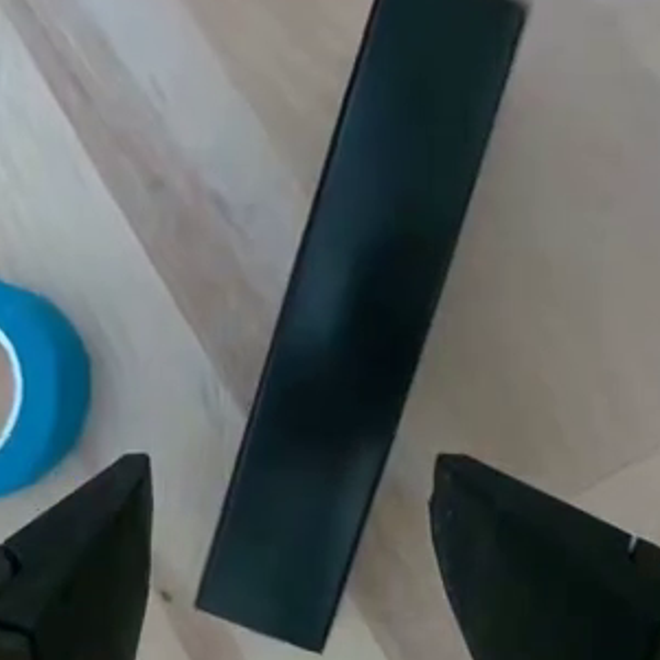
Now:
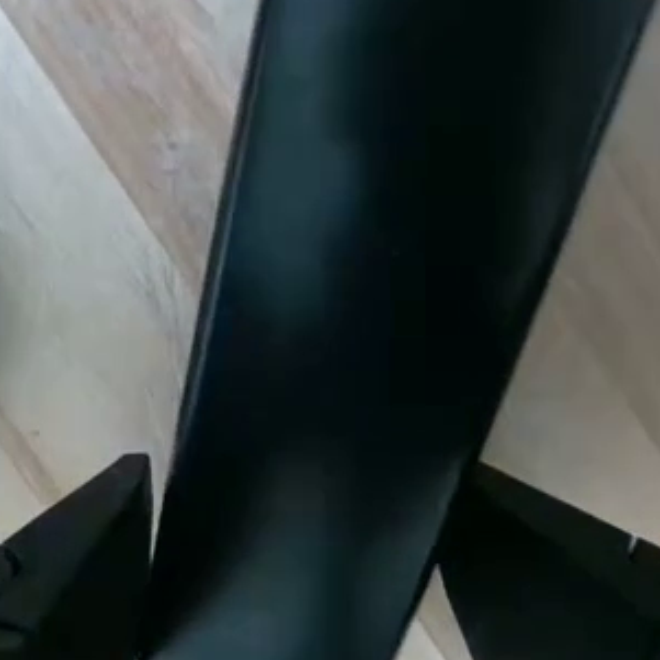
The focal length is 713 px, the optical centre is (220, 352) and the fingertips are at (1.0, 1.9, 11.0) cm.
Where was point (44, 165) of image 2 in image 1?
[149, 320]
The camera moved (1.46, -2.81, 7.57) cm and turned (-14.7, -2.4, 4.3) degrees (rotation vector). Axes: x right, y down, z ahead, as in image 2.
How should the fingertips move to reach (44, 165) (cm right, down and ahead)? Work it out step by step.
In image 1: (149, 320)
Lens distortion: small
Without the rotation = (149, 320) rotated by (14.7, 2.4, -4.3) degrees = (167, 136)
Shift in x = 167 − 44 = 123 px
Pixels from centre = 167 − 220 = -53 px
Depth = (focal length × move right − pixels from centre × move ahead) ÷ shift = (713 × 1.46 − (-53) × 7.57) ÷ 123 = (1040.98 − (-401.21)) ÷ 123 = 1442.19 ÷ 123 = 11.7 cm
Right of the camera = (x − centre x) × depth ÷ focal length = (44 − 220) × 11.7 ÷ 713 = -2.9 cm
Down from the camera = (y − centre y) × depth ÷ focal length = (165 − 352) × 11.7 ÷ 713 = -3.1 cm
From the fingertips = (right, down, depth) − fingertips = (-2.9, -3.1, 11.7) − (1.0, 1.9, 11.0) = (-3.9, -5.0, 0.7) cm
Between the fingers? no
